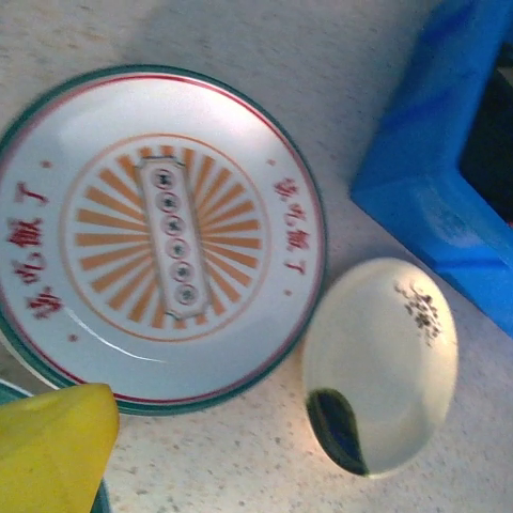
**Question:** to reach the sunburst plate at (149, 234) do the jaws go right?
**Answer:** nope

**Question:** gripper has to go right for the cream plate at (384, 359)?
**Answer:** yep

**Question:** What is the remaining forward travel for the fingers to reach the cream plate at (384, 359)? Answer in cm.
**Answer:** 17.7

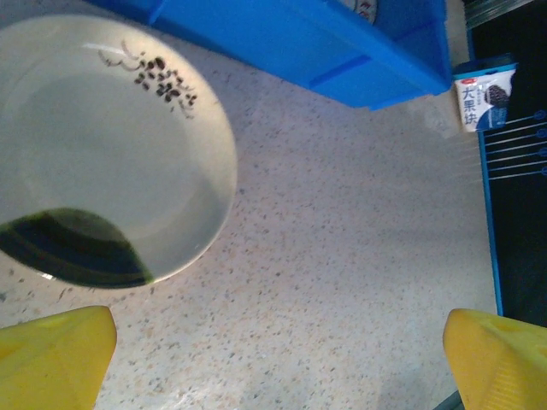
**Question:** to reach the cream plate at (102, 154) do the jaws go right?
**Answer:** nope

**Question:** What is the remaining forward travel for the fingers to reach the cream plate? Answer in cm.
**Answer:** 11.6

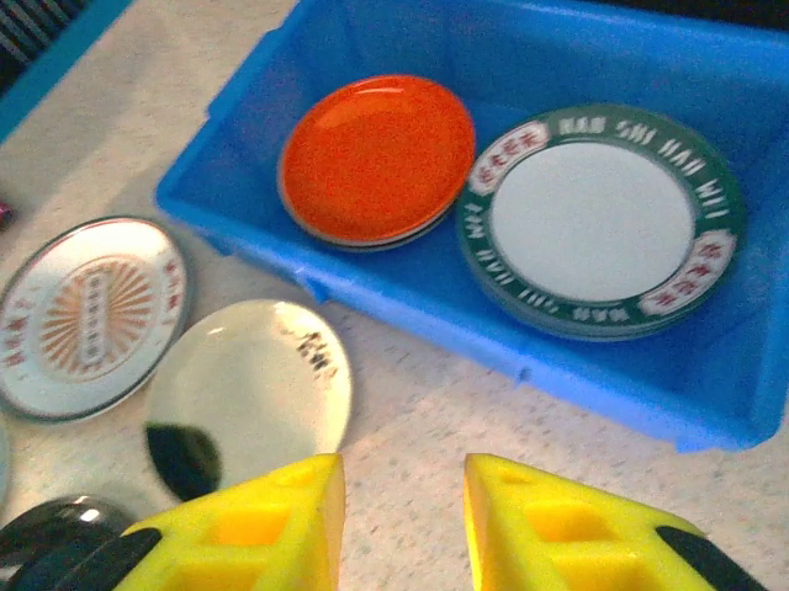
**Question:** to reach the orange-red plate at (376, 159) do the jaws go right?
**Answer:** nope

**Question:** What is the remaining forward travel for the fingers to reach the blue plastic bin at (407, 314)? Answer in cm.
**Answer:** 15.7

